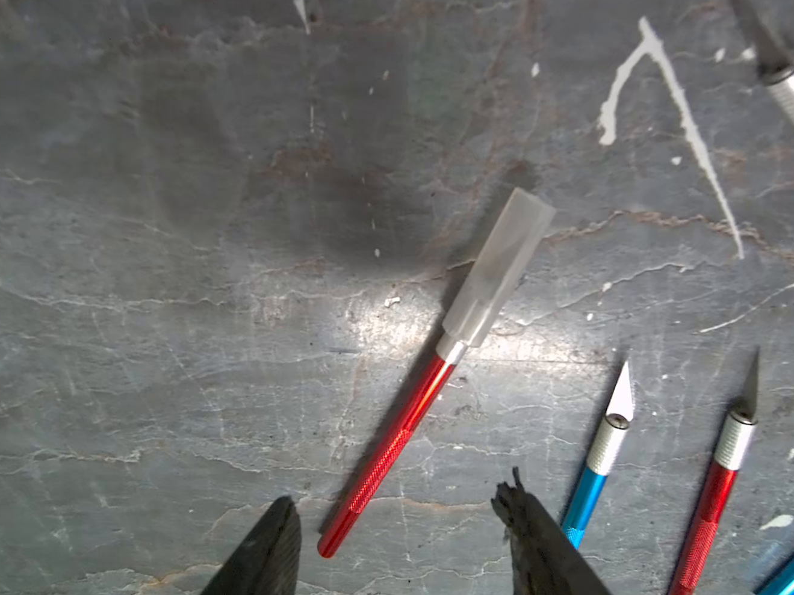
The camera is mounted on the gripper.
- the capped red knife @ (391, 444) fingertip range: 3.4cm.
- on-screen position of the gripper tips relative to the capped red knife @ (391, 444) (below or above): Below.
